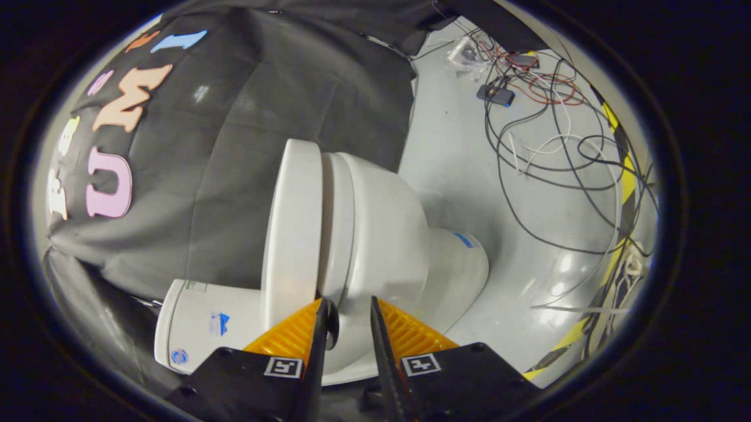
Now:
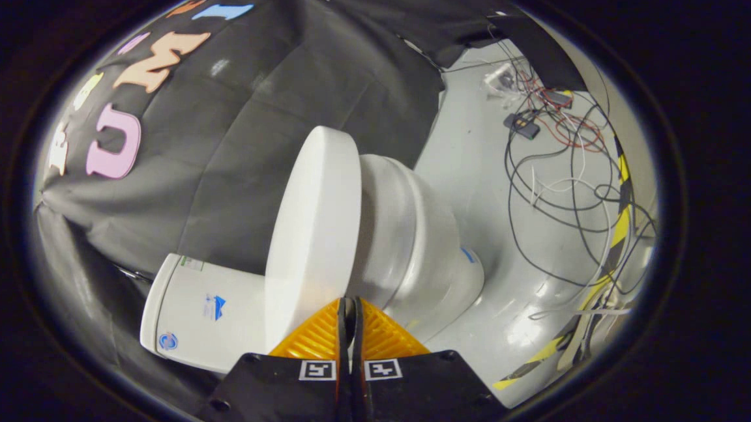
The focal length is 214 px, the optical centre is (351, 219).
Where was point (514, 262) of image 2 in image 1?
[518, 239]
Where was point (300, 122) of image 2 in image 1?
[278, 135]
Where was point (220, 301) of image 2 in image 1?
[224, 317]
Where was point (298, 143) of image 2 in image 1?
[279, 157]
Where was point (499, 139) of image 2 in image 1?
[476, 112]
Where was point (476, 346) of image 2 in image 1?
[498, 336]
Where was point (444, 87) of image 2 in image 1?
[415, 74]
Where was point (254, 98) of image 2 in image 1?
[228, 121]
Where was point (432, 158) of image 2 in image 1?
[416, 147]
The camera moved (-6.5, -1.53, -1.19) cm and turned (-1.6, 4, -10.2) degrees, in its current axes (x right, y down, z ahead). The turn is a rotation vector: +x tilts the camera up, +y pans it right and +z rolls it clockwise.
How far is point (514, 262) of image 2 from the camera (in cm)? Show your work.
Same point in image 1: (518, 239)
Lens distortion: too large to triangulate
Depth: about 37.0 cm
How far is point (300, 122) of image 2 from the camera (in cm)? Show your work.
Same point in image 1: (278, 135)
Lens distortion: too large to triangulate
Depth: about 62.4 cm
